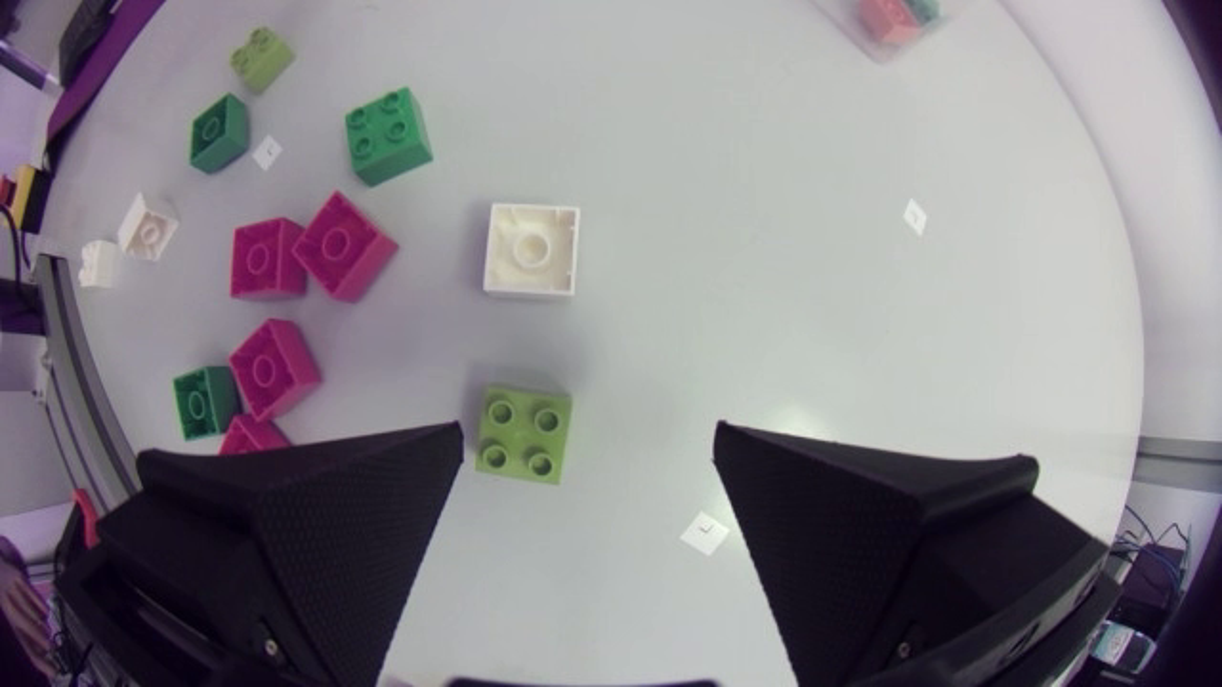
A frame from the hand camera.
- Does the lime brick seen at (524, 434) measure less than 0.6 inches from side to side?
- no
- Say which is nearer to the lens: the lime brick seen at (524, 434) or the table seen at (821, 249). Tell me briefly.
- The lime brick is nearer the lens.
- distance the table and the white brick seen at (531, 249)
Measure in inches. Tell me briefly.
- The distance is about 5 inches.
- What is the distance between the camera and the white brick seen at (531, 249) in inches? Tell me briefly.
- 6 inches.
